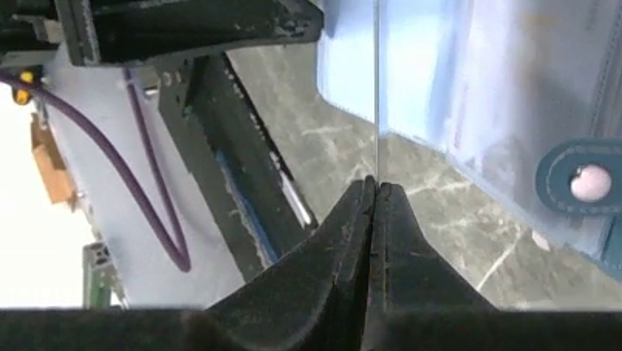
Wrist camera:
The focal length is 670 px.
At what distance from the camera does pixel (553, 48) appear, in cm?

Somewhere near 17.7 cm.

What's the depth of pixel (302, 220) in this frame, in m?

Pixel (302, 220) sits about 0.380 m away.

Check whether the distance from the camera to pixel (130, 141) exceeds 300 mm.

yes

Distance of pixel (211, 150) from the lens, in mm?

I'd estimate 464 mm.

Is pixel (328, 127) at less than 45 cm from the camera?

yes

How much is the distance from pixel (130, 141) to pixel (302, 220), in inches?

They're about 12.1 in apart.

